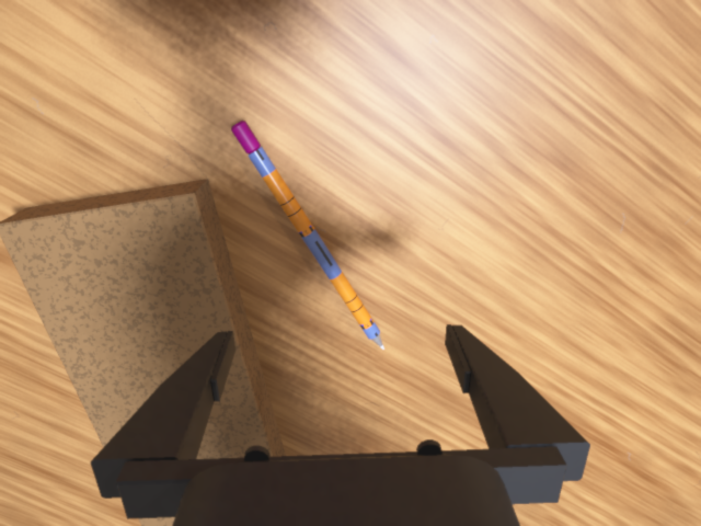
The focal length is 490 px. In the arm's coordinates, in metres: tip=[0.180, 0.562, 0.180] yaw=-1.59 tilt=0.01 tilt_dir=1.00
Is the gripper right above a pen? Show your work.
Pen: pixel (305, 229)
Where the gripper would land: (339, 231)
Offset right in the image ~ -0.016 m
Offset up in the image ~ 0.004 m
Image right, in the arm's axes = (cos(yaw), sin(yaw)) = (cos(-1.59), sin(-1.59)) = (-0.019, -1.000)
Image up, in the arm's axes = (-sin(yaw), cos(yaw)) = (1.000, -0.019)
Move = offset right * image right + offset up * image up = -0.016 * (-0.019, -1.000) + 0.004 * (1.000, -0.019) = (0.004, 0.016) m
New position = tip + move = (0.180, 0.562) + (0.004, 0.016) = (0.184, 0.578) m
Distance to move = sqrt(0.004**2 + 0.016**2) = 0.016 m
Lined up (within 0.02 m)? 0.016 < 0.02, so yes
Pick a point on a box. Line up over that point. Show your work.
Box: pixel (142, 306)
Where the gripper would land: (339, 231)
Offset right in the image ~ -0.092 m
Offset up in the image ~ -0.026 m
Image right, in the arm's axes = (cos(yaw), sin(yaw)) = (cos(-1.59), sin(-1.59)) = (-0.019, -1.000)
Image up, in the arm's axes = (-sin(yaw), cos(yaw)) = (1.000, -0.019)
Move = offset right * image right + offset up * image up = -0.092 * (-0.019, -1.000) + (-0.026) * (1.000, -0.019) = (-0.024, 0.092) m
New position = tip + move = (0.180, 0.562) + (-0.024, 0.092) = (0.156, 0.654) m
Distance to move = sqrt((-0.024)**2 + 0.092**2) = 0.095 m
Already lined up (within 0.02 m)? 0.095 >= 0.02, so no
